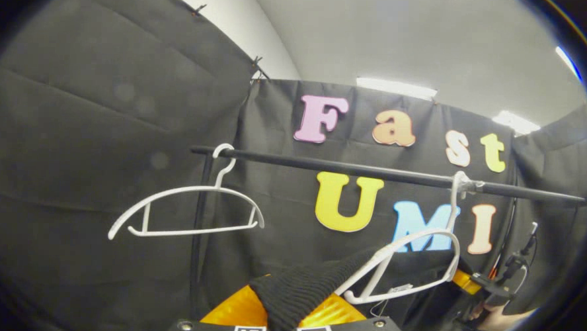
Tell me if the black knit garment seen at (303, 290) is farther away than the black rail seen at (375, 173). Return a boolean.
false

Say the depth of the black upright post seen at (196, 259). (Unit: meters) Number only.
0.427

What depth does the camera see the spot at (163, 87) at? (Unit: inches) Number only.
30.6

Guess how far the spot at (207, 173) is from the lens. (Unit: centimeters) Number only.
45.1

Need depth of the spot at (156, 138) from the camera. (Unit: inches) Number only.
30.6

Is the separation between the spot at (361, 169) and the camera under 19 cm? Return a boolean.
false

